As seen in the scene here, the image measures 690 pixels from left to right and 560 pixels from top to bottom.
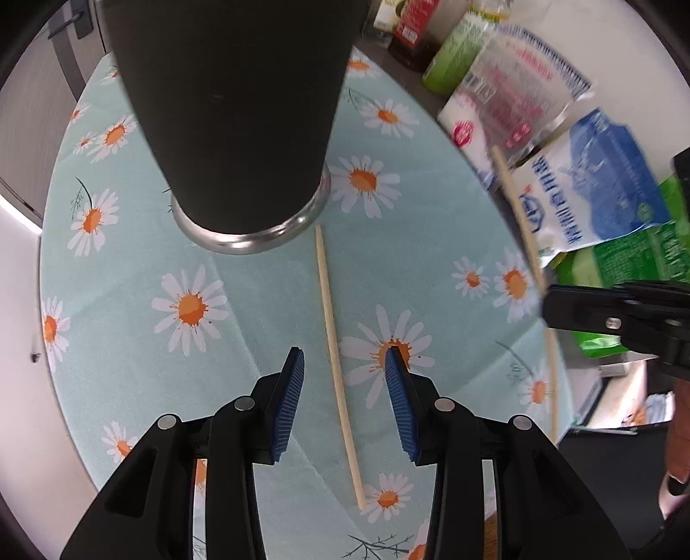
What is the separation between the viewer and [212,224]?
0.469 ft

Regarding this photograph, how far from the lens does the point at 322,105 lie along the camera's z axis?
0.09m

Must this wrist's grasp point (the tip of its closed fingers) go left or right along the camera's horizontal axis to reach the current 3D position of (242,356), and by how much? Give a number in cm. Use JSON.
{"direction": "left", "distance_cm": 6.2}

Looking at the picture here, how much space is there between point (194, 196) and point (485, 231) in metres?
0.22

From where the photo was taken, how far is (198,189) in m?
0.11

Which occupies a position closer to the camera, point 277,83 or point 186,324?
point 277,83

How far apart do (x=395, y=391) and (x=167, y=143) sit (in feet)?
0.45

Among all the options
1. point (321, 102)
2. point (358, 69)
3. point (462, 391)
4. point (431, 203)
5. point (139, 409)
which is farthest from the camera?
point (358, 69)

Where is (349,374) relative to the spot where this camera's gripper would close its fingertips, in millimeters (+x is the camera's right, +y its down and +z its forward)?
(2, 18, 28)

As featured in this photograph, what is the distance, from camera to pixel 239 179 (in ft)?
0.35

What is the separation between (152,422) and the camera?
0.12 metres

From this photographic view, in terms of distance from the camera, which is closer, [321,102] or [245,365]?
[321,102]

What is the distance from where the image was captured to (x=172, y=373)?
13.4cm

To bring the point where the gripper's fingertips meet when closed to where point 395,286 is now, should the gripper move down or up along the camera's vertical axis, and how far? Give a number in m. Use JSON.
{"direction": "up", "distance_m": 0.036}

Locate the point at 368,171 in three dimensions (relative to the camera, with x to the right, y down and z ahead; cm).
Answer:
(1.7, -9.4, 20.0)

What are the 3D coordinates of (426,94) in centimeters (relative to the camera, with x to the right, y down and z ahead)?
(10.0, -24.2, 25.9)

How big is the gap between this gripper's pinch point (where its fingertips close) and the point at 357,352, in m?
0.03

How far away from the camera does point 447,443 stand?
2.37 inches

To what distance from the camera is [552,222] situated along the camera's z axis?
18.6 centimetres

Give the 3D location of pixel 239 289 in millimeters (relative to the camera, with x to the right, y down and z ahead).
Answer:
(-67, 1, 157)

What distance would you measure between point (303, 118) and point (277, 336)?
0.12 metres

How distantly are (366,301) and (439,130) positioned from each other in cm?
20.4

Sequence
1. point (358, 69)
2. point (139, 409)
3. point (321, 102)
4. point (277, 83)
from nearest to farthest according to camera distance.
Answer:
point (277, 83), point (321, 102), point (139, 409), point (358, 69)

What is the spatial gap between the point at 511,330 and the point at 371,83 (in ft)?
0.97

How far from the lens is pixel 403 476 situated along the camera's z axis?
14.7 centimetres

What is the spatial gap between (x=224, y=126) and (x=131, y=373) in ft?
0.52

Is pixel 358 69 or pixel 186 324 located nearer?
pixel 186 324
